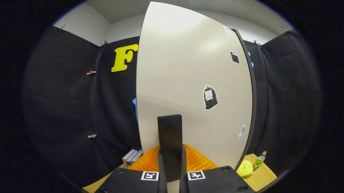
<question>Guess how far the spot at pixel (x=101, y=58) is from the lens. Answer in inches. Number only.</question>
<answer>34.2</answer>
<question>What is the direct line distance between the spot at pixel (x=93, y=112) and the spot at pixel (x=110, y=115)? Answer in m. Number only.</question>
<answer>0.187</answer>
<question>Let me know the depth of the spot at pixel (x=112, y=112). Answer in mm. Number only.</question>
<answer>793</answer>
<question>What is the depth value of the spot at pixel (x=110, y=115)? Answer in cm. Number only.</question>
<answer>79.1</answer>
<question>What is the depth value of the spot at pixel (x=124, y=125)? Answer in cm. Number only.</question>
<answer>81.2</answer>
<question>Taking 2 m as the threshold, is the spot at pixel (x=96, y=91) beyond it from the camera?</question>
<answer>No.</answer>
